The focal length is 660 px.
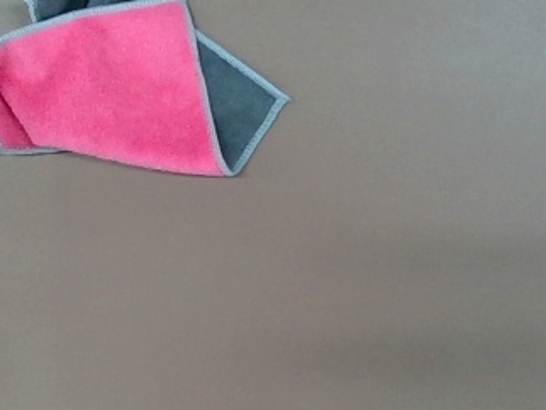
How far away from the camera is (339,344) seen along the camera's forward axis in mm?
598

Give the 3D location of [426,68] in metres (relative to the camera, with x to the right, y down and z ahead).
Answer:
(0.123, -0.109, 0.566)

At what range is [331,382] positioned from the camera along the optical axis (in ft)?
1.98

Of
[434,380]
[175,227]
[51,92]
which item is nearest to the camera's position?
[51,92]

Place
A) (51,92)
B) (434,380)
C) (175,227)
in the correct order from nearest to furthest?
(51,92) → (175,227) → (434,380)

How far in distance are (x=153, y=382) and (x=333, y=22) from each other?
34.4 cm

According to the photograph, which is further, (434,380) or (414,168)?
(434,380)

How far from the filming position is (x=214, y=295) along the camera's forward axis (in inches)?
22.65

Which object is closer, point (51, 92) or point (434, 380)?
point (51, 92)

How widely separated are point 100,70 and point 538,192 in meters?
0.38

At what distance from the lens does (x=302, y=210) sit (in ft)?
1.88

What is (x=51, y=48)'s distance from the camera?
508 mm

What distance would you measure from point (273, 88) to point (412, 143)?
0.13 metres

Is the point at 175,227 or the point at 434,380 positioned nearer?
the point at 175,227

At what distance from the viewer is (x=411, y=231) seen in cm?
58.8

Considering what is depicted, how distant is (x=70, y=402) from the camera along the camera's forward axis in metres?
0.57

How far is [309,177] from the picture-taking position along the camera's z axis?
569mm

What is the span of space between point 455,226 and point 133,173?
0.925ft

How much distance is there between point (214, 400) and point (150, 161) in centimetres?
22.9

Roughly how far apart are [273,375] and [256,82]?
0.853 ft

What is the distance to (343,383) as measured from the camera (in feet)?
1.99

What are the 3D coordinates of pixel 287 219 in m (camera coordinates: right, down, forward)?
(0.011, 0.013, 0.573)

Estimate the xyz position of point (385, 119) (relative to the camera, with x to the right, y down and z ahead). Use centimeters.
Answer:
(9.2, -6.9, 56.9)
